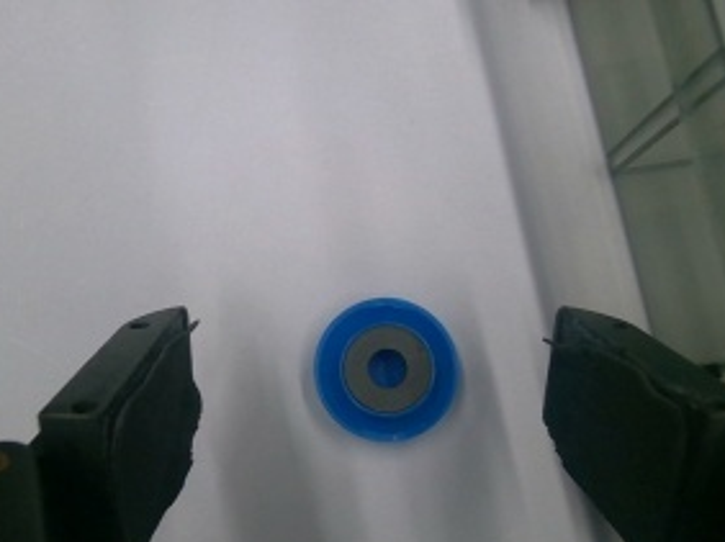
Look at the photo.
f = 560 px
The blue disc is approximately 29 mm in width.
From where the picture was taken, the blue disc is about 114 mm away.
